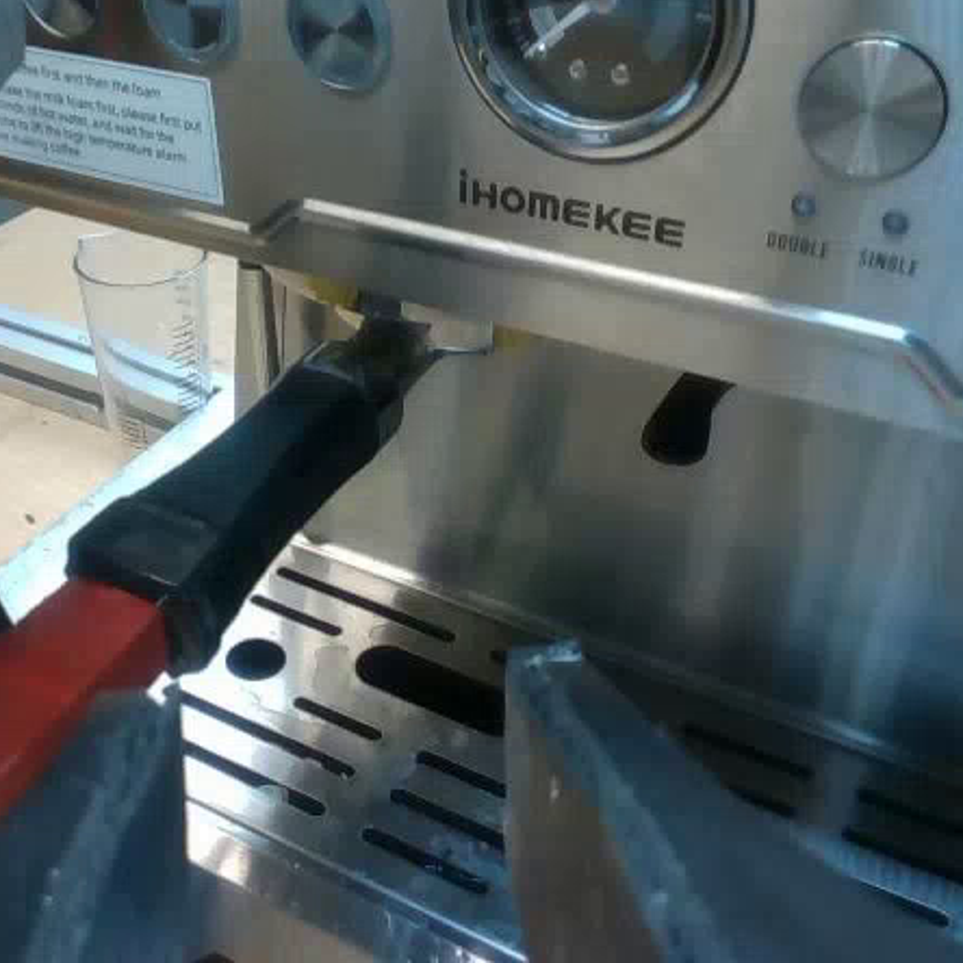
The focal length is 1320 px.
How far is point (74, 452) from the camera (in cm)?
60.6
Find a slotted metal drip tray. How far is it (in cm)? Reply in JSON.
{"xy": [343, 714], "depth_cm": 39.0}
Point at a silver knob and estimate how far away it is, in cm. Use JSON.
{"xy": [875, 105], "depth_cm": 18.4}
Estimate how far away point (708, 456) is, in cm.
35.7
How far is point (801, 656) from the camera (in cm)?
37.4
